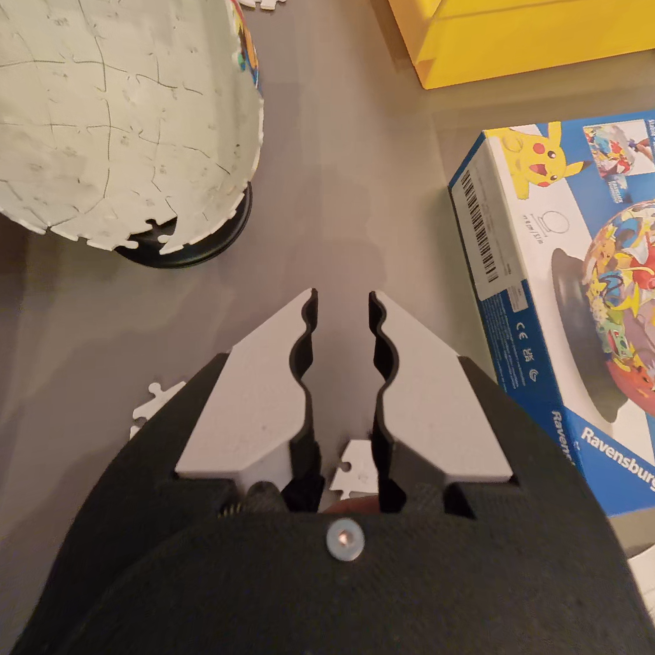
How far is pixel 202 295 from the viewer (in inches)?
7.31

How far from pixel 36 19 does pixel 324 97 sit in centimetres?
14.5

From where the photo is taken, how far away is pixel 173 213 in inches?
6.77

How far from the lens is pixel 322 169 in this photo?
0.203m

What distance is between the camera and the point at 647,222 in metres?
0.151

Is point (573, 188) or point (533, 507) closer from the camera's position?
point (533, 507)

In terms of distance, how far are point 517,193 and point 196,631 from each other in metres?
0.192

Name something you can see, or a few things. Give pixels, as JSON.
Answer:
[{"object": "dark round stand", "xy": [212, 242]}]

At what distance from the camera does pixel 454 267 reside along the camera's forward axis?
196mm

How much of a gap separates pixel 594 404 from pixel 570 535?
0.379ft

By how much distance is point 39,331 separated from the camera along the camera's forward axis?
0.584ft

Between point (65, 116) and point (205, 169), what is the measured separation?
0.207 ft

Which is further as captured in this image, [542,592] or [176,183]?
[176,183]

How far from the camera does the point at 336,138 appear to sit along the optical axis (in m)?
0.208

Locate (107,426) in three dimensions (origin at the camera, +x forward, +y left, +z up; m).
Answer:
(0.171, 0.115, -0.052)

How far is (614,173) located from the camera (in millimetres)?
155

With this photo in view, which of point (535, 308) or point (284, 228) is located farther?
point (284, 228)

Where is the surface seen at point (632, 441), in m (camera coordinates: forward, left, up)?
(0.133, -0.136, -0.051)
